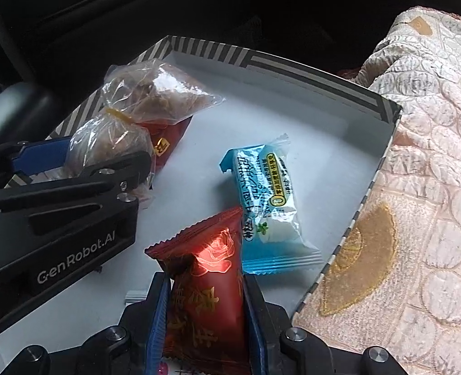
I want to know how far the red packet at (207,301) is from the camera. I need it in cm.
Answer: 9.1 cm
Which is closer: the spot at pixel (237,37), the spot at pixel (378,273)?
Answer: the spot at pixel (378,273)
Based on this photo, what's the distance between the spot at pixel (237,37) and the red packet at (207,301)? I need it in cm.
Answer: 52.3 cm
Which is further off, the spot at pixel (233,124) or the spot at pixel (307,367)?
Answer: the spot at pixel (233,124)
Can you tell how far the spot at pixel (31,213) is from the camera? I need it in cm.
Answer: 7.0 cm
